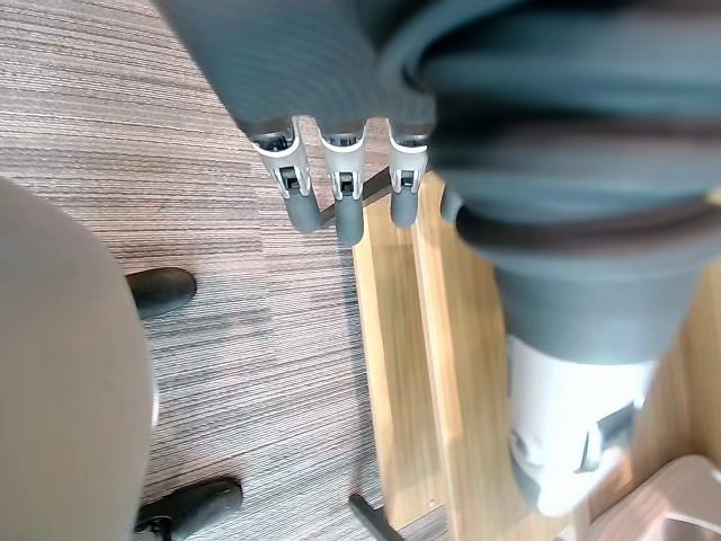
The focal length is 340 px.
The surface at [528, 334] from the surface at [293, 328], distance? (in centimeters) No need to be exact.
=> 55
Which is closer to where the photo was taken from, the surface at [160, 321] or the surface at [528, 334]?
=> surface at [528, 334]
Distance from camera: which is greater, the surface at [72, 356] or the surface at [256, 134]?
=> surface at [72, 356]
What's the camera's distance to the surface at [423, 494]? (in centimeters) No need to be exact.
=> 57
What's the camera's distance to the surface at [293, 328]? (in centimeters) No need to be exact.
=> 59
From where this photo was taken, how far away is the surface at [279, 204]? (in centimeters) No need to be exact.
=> 58
